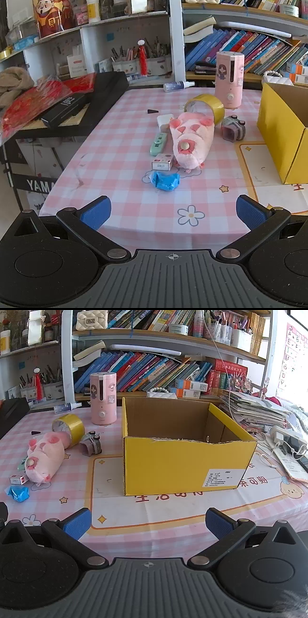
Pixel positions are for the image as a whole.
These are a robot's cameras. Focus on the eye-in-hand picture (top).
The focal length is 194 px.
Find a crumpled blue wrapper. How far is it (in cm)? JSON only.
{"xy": [164, 181], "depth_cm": 30.9}
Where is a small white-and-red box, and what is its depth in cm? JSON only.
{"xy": [162, 162], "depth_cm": 32.6}
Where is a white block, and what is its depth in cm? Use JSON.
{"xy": [164, 120], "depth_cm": 46.1}
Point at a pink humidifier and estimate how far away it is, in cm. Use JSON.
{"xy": [229, 80], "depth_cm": 50.5}
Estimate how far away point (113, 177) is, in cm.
34.9
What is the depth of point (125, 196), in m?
0.312
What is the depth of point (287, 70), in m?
0.685
